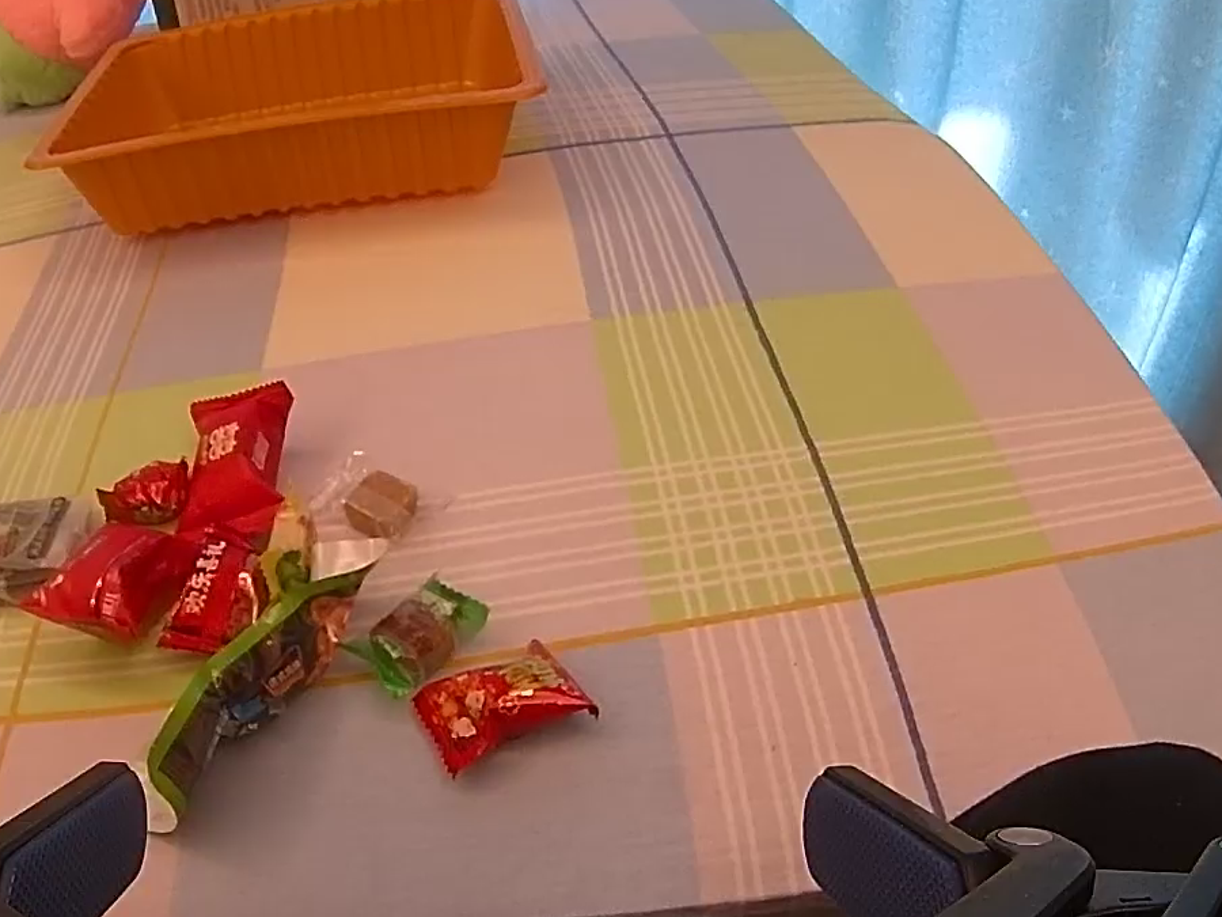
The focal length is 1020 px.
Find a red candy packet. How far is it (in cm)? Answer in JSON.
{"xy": [479, 709], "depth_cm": 28.9}
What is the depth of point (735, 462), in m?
0.374
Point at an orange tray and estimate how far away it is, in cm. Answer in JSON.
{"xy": [261, 139], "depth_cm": 48.4}
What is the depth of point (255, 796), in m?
0.296
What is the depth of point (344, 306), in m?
0.474
